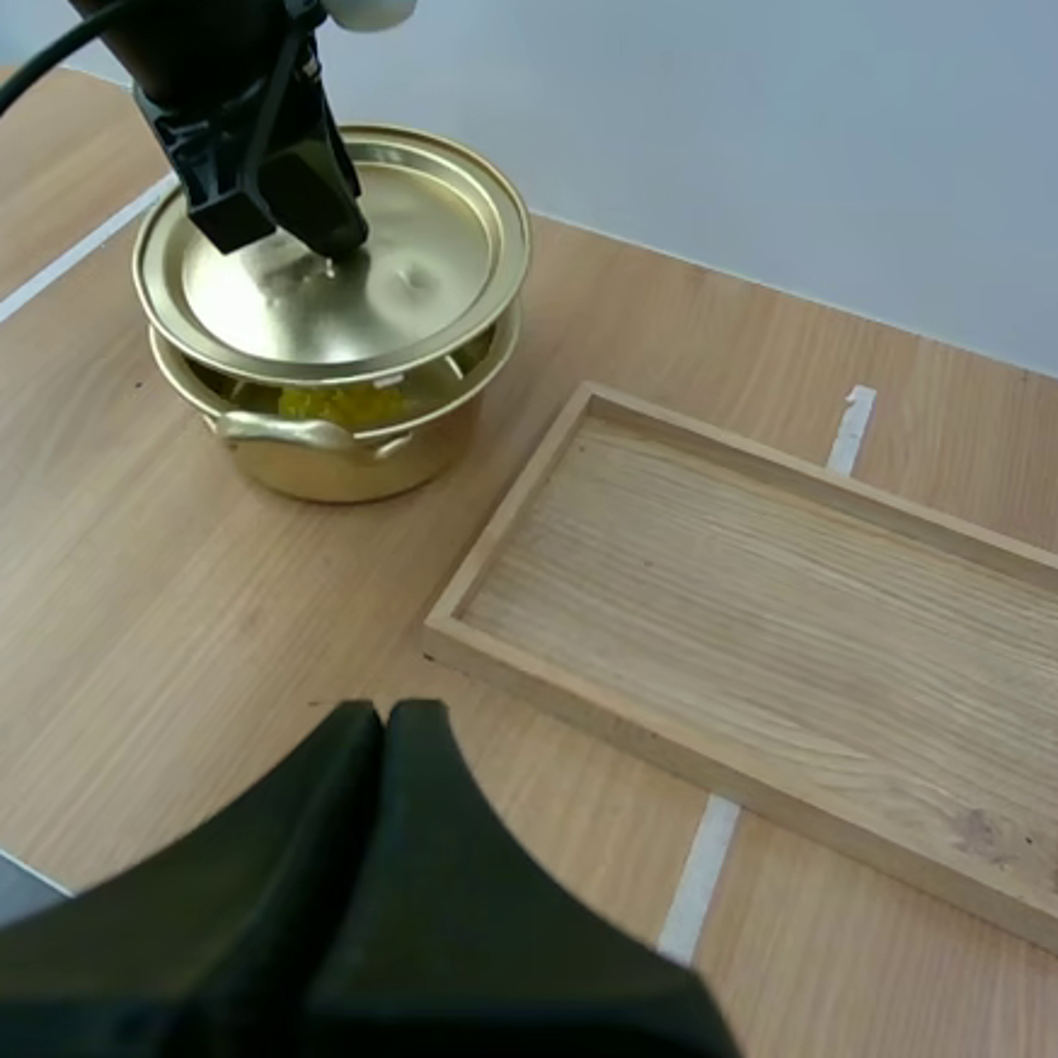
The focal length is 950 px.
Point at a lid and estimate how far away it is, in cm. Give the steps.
Location: (277, 313)
Endpoints: (158, 330), (516, 195)
Size in the image = sqrt((516 - 158)^2 + (330 - 195)^2) = 383 px
True size: about 16.5 cm
Depth = focal length * true size / size in the image = 950 * 16.5 / 383 = 40.9 cm
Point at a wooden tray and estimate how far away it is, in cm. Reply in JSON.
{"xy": [901, 681], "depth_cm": 38.2}
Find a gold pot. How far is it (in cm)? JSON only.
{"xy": [378, 470], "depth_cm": 41.5}
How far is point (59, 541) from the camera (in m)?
0.425
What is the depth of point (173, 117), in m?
0.317
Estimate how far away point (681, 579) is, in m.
0.411
